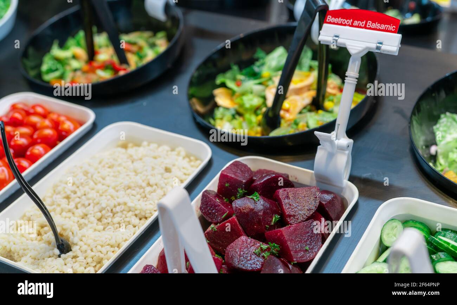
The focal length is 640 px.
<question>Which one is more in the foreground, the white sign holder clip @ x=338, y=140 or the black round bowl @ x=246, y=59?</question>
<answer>The white sign holder clip</answer>
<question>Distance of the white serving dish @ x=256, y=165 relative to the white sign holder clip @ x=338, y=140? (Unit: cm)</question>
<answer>10.3 centimetres</answer>
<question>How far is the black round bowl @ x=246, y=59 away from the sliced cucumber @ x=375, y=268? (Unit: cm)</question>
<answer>37.1 centimetres</answer>
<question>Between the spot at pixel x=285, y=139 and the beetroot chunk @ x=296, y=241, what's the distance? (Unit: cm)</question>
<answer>14.0 centimetres</answer>
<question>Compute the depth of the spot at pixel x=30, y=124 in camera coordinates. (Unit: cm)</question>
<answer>72.6 centimetres</answer>
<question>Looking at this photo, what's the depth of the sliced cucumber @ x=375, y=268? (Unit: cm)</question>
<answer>51.8 centimetres</answer>
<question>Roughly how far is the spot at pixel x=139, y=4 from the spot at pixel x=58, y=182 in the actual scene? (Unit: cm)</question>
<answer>36.1 centimetres</answer>
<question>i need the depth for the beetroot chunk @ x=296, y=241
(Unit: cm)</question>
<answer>54.0 centimetres</answer>
